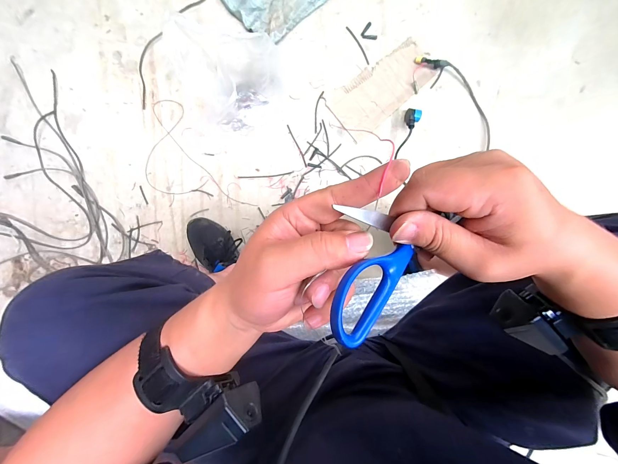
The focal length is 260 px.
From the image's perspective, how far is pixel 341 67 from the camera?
2.309ft

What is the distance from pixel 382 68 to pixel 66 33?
815 millimetres

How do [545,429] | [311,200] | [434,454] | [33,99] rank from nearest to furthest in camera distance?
[311,200] → [434,454] → [545,429] → [33,99]

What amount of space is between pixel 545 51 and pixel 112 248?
1.353 meters

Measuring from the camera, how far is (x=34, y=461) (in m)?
0.178

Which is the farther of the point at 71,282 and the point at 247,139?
the point at 247,139

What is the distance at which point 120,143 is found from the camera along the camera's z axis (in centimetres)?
68.2

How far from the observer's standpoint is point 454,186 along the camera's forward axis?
13.8cm

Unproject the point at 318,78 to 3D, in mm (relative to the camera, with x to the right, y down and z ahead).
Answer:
(26, -413, 699)

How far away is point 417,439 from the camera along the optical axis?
234 mm

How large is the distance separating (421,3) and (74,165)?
1.023m

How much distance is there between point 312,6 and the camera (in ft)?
2.236

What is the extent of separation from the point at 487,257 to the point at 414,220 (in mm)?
44

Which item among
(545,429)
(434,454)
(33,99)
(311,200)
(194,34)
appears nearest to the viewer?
(311,200)

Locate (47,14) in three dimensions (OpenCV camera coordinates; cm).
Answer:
(-65.3, -54.3, 64.8)

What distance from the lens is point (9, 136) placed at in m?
0.661

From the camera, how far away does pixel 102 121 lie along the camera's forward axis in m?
0.671

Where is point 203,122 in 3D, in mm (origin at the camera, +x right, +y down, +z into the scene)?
(-268, -277, 660)

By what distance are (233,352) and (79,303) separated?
0.465ft

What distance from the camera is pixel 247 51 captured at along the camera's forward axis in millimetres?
534

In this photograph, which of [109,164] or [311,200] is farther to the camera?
[109,164]

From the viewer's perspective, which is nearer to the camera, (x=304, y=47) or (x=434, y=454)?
(x=434, y=454)

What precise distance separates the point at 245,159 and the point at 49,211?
0.532 metres
